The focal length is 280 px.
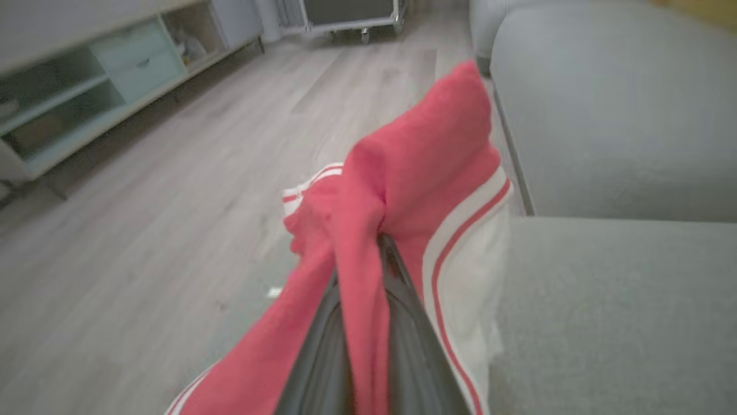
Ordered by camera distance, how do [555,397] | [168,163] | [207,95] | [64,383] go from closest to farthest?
[555,397] < [64,383] < [168,163] < [207,95]

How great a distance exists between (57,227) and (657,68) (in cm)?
192.5

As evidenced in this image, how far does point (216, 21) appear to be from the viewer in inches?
74.19

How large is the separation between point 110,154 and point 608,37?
2118 mm

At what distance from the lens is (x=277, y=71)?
6.595 ft

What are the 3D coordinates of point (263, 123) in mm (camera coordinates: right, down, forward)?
(-543, -501, 1442)

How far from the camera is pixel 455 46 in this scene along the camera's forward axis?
189.3cm

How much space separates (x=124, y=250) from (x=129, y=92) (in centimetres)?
97.7

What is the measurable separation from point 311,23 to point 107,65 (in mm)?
1396

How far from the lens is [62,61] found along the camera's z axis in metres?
1.258

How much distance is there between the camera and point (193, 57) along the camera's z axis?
75.61 inches

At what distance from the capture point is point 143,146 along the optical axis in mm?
1450

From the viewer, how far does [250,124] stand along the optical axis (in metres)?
1.452

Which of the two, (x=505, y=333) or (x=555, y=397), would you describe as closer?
(x=555, y=397)

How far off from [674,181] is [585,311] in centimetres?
33.0

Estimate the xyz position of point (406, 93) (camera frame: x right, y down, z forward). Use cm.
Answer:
(19.6, -66.9, 147.4)

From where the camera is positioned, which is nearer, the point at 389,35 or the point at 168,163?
the point at 168,163

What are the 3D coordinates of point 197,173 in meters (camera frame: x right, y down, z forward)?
(-0.729, -0.201, 1.186)

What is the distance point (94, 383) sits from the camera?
24.06 inches

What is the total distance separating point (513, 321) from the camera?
8.53 inches

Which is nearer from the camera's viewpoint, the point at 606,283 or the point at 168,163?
the point at 606,283

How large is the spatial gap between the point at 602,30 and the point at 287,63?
6.547 feet

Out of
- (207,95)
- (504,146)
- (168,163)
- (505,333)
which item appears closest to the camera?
(505,333)
